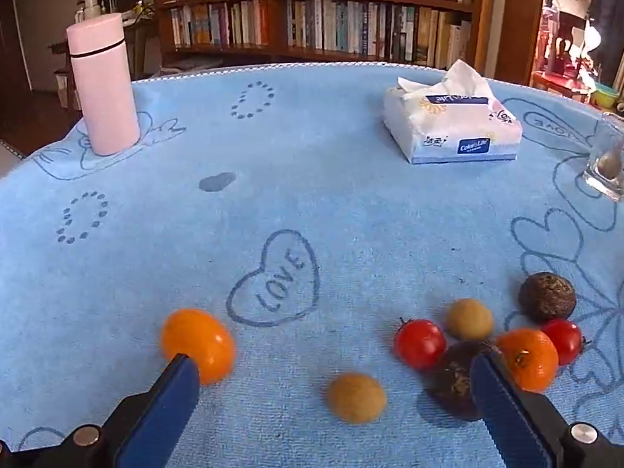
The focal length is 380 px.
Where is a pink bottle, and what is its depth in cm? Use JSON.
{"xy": [97, 44], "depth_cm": 28.5}
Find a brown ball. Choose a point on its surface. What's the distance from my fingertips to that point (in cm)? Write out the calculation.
Where the fingertips would meet: pixel (333, 350), depth ~ 13.1 cm
Brown ball: pixel (353, 398), depth ~ 16.7 cm
Ahead = object depth - fingertip depth = 16.7 - 13.1 = 3.6 cm
Right of the fingertips ~ 0.9 cm
Down from the fingertips ~ 3.3 cm
Total distance = sqrt(ahead**2 + right**2 + down**2) = sqrt(3.6**2 + 0.9**2 + 3.3**2) = 5.0 cm
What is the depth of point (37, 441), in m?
0.14
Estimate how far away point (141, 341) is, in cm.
20.4
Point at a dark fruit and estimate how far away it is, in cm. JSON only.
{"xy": [548, 297], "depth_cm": 21.0}
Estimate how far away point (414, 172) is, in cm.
33.1
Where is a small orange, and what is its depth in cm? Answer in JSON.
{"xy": [528, 350], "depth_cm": 17.1}
